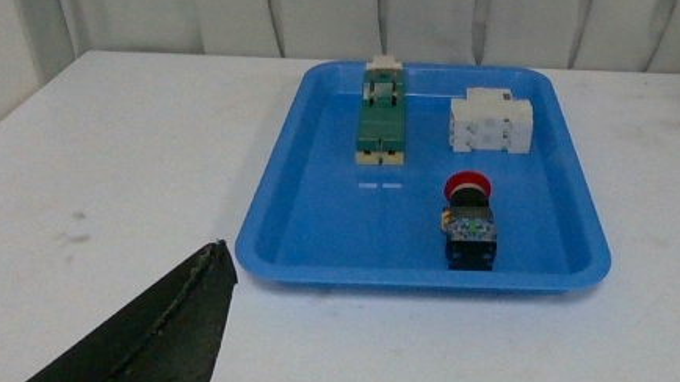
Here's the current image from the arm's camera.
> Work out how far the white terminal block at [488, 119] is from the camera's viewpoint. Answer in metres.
approx. 0.576 metres
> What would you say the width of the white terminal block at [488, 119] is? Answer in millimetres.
approx. 75 millimetres
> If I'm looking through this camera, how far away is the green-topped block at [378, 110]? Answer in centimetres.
approx. 59.6 centimetres
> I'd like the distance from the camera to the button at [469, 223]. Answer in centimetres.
approx. 45.3 centimetres
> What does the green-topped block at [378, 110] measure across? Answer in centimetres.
approx. 4.1 centimetres
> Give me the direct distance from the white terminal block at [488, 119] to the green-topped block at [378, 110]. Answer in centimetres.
approx. 10.4 centimetres
